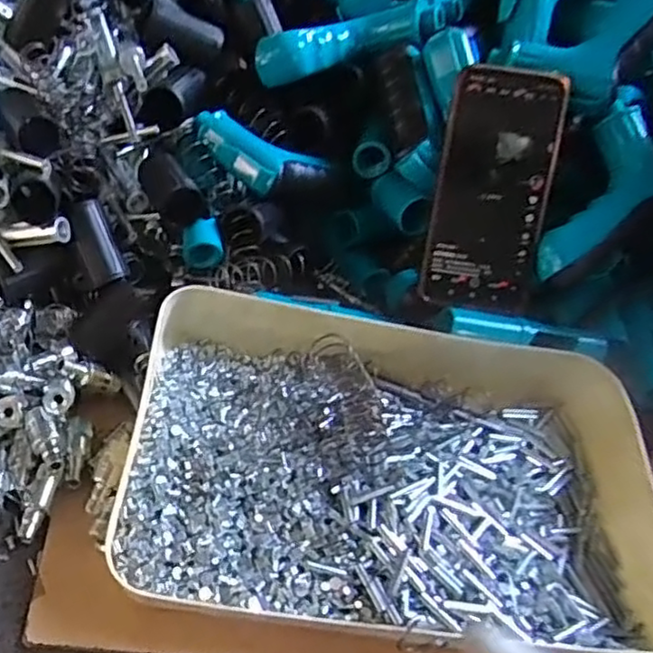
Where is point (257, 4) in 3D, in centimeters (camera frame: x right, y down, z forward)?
(-6.3, -25.0, 55.7)

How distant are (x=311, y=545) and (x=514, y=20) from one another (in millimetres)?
416

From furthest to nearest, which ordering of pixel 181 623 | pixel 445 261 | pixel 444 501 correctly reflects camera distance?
pixel 445 261 → pixel 444 501 → pixel 181 623

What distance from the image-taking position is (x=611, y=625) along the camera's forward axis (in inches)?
16.49

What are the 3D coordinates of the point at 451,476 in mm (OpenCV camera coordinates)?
(74, 99, 442)

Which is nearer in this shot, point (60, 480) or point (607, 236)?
point (60, 480)

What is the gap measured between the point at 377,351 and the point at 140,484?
202mm

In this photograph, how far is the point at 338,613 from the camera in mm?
359

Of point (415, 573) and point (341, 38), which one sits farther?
point (341, 38)

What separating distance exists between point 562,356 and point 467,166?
0.496 ft

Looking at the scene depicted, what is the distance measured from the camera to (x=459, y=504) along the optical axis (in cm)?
42.0

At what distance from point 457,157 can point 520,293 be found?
4.20 inches

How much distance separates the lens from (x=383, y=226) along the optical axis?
0.562 metres

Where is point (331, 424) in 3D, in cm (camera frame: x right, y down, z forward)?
(-0.1, 6.8, 45.0)

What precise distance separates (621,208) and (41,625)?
1.566ft

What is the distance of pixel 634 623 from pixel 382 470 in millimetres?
168

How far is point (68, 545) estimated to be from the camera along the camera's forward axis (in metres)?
0.383

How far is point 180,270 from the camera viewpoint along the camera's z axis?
1.692ft

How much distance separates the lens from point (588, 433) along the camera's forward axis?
1.700 feet

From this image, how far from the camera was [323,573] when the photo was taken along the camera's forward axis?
36.5 cm

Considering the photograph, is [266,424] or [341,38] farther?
[341,38]

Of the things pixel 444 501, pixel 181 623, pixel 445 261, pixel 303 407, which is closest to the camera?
pixel 181 623

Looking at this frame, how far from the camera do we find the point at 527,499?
1.558ft
